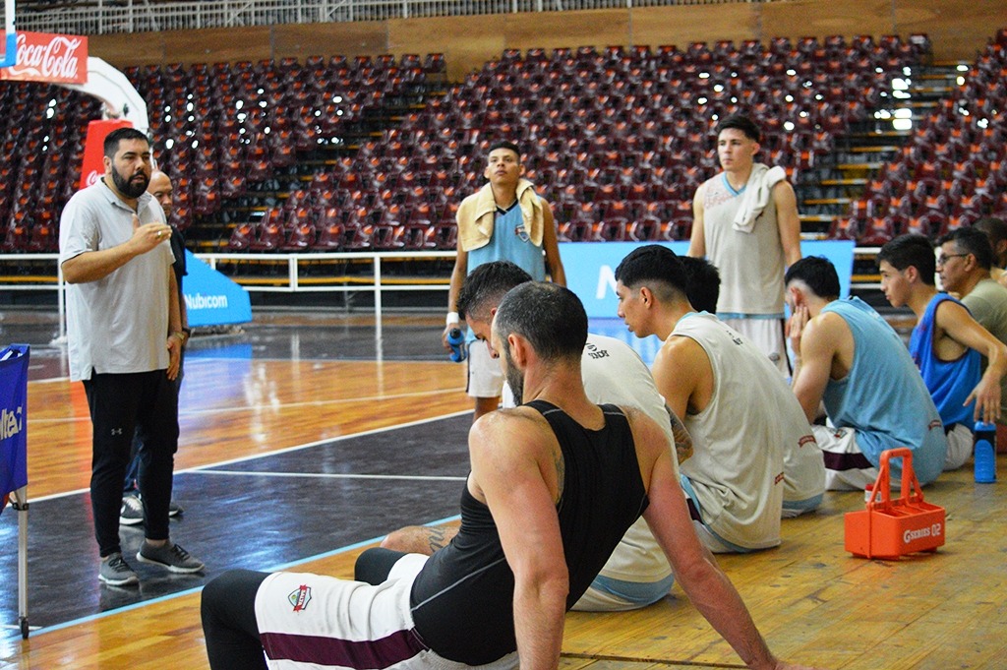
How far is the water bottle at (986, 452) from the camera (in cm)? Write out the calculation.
Endpoints: (984, 422), (984, 483)
Actual size ≈ 28.7 cm
Apparent size = 483 - 422 = 61 px
Focal length ≈ 1340 px
Distance = focal length · actual size / apparent size = 1340 · 28.7 / 61 = 630.5 cm
